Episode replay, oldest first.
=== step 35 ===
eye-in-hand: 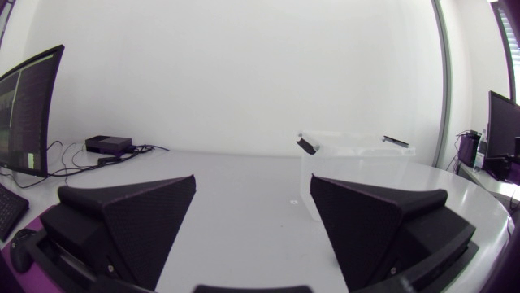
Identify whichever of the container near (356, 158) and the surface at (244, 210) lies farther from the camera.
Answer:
the surface at (244, 210)
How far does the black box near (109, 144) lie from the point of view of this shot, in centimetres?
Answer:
61.9 centimetres
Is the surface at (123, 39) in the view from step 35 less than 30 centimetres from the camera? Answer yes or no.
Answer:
no
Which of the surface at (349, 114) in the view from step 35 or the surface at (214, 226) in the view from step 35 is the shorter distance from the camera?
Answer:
the surface at (214, 226) in the view from step 35
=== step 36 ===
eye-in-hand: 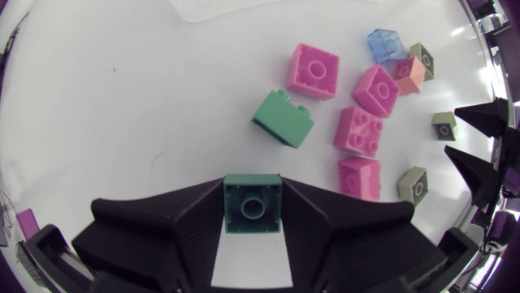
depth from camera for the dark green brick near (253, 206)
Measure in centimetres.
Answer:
9.3 centimetres
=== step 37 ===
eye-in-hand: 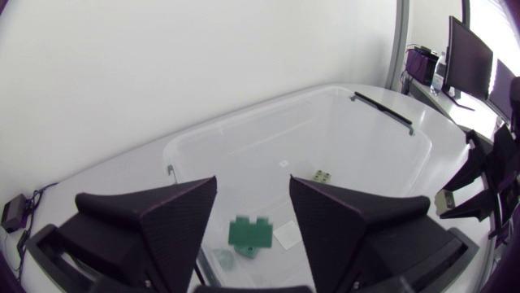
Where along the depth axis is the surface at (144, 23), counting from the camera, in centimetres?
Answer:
32.6 centimetres
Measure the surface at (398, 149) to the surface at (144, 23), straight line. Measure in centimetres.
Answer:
56.1 centimetres
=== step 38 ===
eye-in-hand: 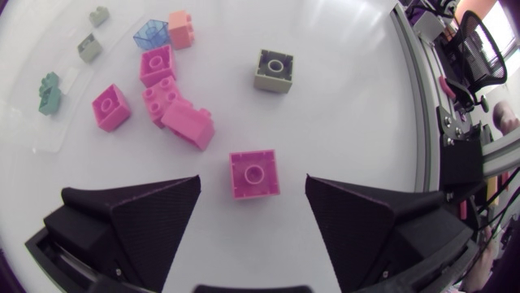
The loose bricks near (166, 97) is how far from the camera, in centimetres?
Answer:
13.2 centimetres
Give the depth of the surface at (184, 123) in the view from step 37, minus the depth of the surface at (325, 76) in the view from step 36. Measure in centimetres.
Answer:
40.2 centimetres
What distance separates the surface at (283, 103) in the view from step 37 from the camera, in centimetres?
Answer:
24.0 centimetres
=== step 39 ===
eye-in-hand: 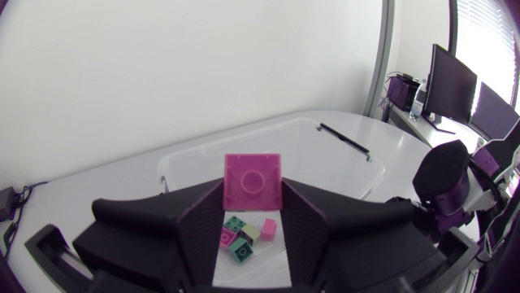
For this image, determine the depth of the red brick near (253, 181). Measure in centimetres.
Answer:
9.8 centimetres
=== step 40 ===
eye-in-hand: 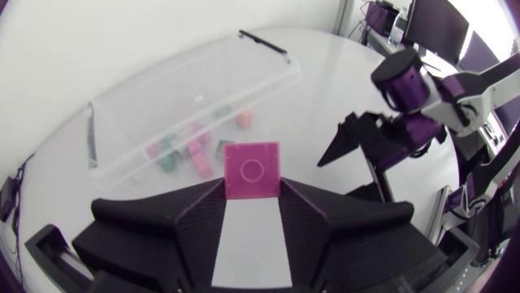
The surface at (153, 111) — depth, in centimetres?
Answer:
30.3 centimetres
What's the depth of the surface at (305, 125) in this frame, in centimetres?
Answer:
38.8 centimetres
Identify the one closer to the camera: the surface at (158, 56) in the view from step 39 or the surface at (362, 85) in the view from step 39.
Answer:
the surface at (158, 56) in the view from step 39
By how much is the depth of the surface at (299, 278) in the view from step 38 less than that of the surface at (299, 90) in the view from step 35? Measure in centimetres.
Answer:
65.0 centimetres
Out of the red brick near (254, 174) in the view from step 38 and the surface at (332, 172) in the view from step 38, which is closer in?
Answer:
the red brick near (254, 174) in the view from step 38
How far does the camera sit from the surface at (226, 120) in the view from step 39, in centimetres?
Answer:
64.6 centimetres
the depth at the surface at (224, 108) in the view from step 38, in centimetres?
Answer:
15.7 centimetres
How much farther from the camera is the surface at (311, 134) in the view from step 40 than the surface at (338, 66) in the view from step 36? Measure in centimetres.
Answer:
26.2 centimetres
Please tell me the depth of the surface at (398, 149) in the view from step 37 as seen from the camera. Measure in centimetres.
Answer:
20.8 centimetres
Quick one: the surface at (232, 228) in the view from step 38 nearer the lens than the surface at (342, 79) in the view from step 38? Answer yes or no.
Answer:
yes
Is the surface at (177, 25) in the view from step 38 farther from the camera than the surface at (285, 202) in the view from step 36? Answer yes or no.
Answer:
yes
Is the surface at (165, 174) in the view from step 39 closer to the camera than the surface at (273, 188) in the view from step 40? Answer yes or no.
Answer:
no
